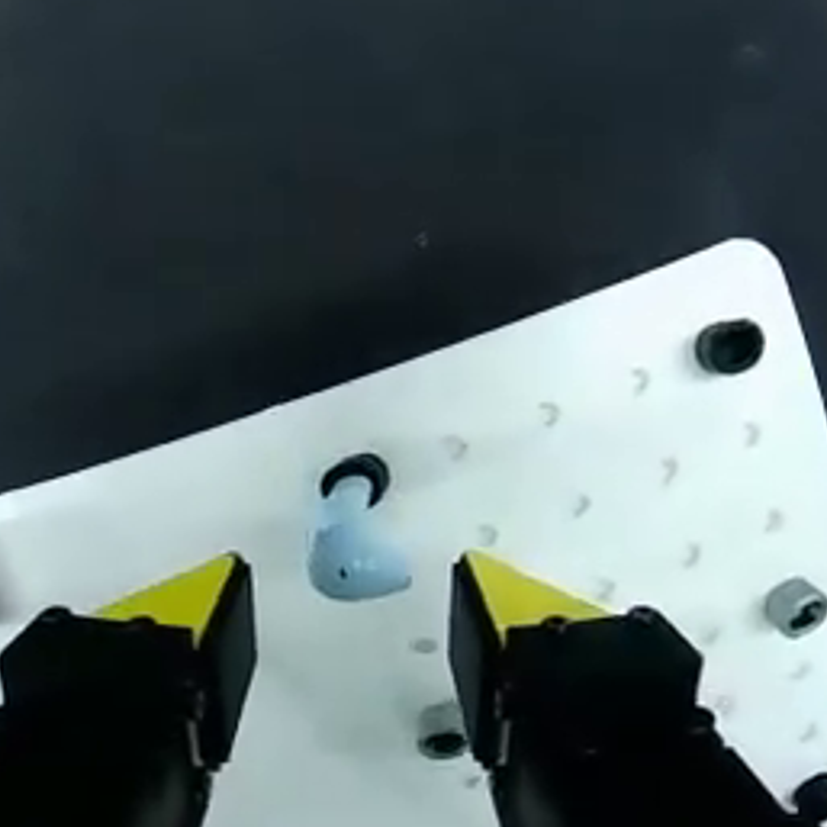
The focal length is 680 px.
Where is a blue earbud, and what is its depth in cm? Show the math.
Location: (352, 545)
Edge pixels: (306, 565), (382, 529)
Span in the image = sqrt((382 - 306)^2 + (565 - 529)^2) = 84 px
Real span ≈ 1.4 cm
Distance = focal length * real span / span in the image = 680 * 1.4 / 84 = 11.3 cm
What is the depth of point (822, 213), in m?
0.133
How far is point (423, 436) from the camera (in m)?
0.139
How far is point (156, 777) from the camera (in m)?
0.060
